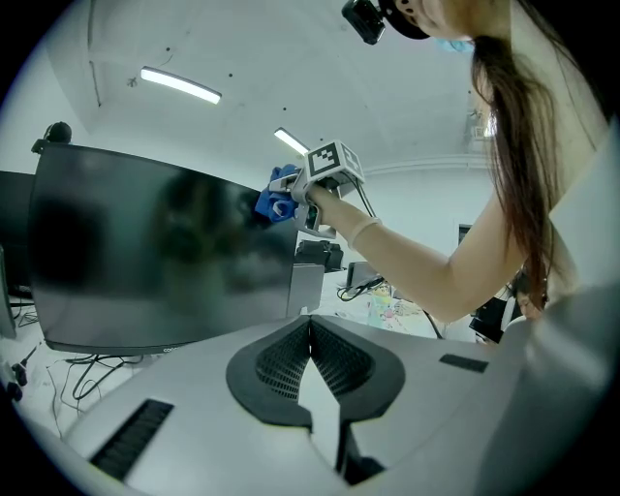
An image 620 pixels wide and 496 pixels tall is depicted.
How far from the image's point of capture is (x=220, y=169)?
263.0 cm

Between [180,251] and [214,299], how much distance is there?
11.8cm

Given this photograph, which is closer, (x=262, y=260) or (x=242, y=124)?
(x=262, y=260)

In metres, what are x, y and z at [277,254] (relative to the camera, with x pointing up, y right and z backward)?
(-0.025, -0.084, -0.375)

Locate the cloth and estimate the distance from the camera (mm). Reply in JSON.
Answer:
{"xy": [277, 201], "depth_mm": 296}

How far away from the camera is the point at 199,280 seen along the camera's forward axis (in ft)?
0.776

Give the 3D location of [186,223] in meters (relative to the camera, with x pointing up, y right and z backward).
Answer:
(0.038, -0.219, -0.214)

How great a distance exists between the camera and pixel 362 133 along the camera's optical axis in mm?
2421

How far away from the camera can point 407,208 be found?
2573mm

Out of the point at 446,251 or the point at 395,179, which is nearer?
the point at 446,251

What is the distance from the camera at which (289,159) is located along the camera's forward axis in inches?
134.72

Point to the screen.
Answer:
(156, 253)

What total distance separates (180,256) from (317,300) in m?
0.637

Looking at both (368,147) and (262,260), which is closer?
(262,260)

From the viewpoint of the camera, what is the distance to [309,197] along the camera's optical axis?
0.869 feet

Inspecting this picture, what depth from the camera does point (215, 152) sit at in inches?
98.29

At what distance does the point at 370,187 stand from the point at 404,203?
82.2 centimetres

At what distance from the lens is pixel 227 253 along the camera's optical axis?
10.91 inches

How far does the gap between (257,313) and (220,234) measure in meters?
0.211
